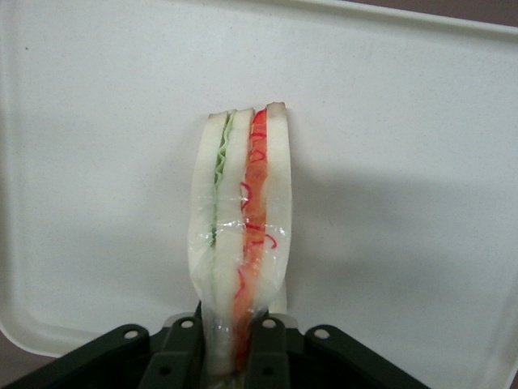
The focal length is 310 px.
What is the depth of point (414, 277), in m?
0.215
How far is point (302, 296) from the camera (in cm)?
22.4
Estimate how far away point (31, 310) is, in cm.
24.3
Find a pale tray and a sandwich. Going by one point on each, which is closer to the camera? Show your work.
Pale tray: pixel (421, 161), depth ≈ 19.6 cm
Sandwich: pixel (241, 227), depth ≈ 13.9 cm
Comparison: 13.9 < 19.6
Answer: sandwich
